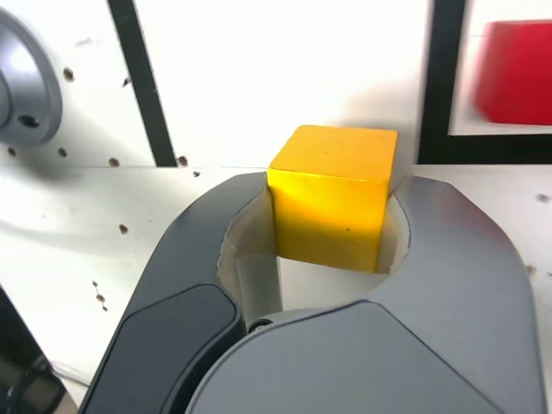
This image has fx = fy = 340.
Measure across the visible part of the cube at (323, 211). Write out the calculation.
True span ≈ 5.5 cm
Opposite edges: (316, 263), (336, 127)
Span in pixels = sqrt((336 - 316)^2 + (263 - 127)^2) = 137 px
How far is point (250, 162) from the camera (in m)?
0.24
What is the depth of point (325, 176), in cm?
10.5
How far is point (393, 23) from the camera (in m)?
0.18
